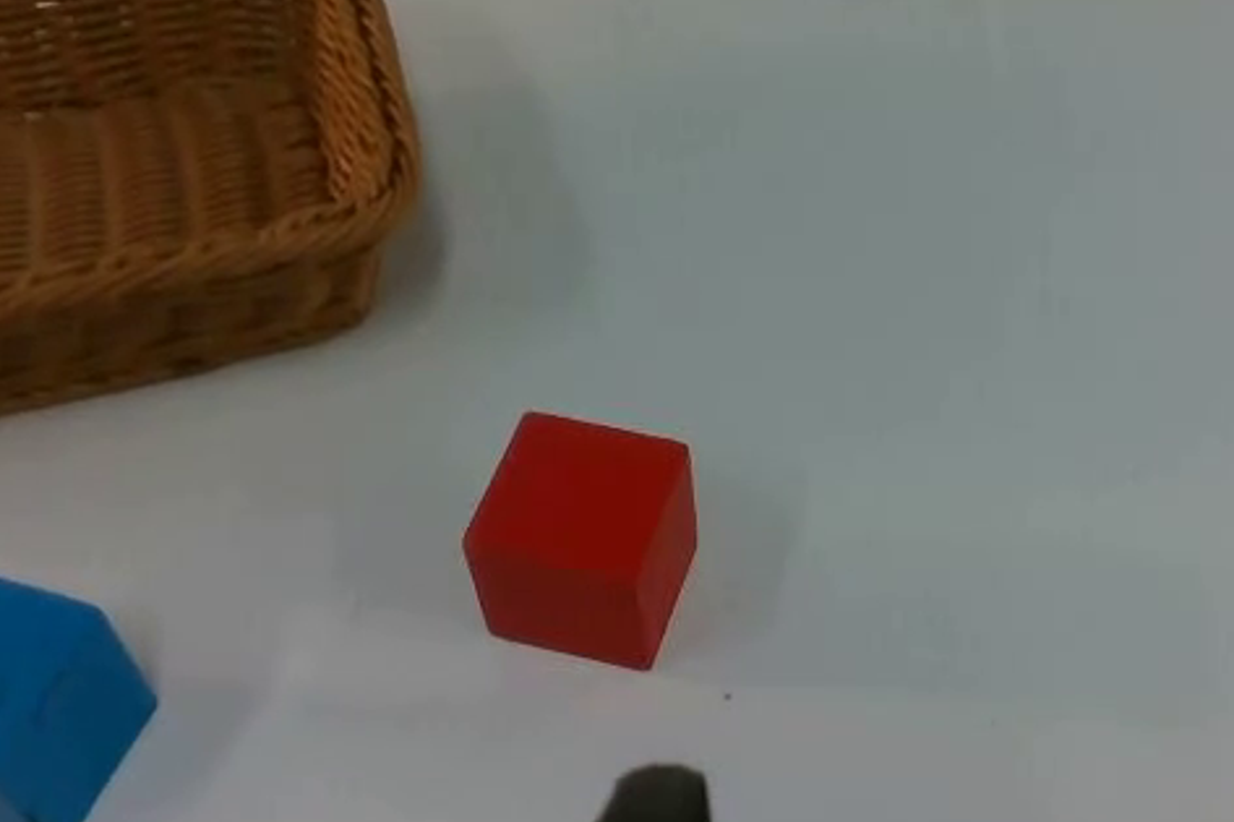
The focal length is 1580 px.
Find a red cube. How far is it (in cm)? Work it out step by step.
Location: (580, 538)
Endpoints: (554, 651), (608, 425)
Span in the image = √((608 - 554)² + (651 - 425)²) = 232 px
Real span ≈ 6.6 cm
Distance = focal length · real span / span in the image = 1580 · 6.6 / 232 = 44.9 cm
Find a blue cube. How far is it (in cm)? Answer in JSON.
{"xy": [27, 700], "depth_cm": 39.0}
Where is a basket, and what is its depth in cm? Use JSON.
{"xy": [160, 155], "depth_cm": 57.2}
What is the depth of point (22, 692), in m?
0.391
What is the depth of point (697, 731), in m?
0.439
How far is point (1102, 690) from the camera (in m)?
0.448
